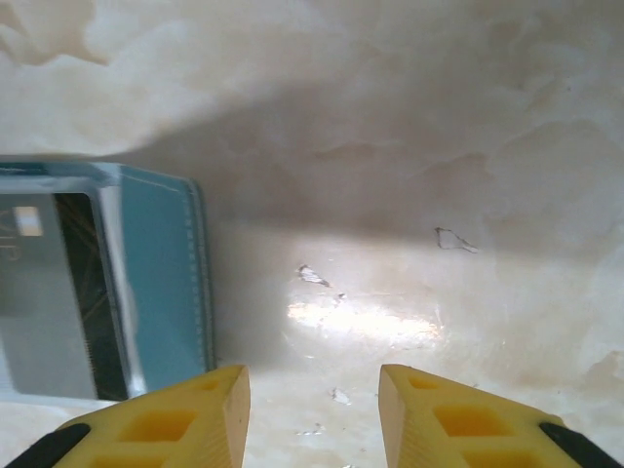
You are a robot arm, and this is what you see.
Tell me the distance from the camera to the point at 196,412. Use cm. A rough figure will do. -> 7 centimeters.
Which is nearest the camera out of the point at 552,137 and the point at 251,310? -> The point at 552,137.
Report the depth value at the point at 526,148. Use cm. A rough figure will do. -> 12 centimeters.
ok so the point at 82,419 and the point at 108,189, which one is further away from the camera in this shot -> The point at 108,189.
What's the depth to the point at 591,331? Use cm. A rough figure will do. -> 14 centimeters.
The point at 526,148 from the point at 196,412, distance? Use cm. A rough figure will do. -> 12 centimeters.
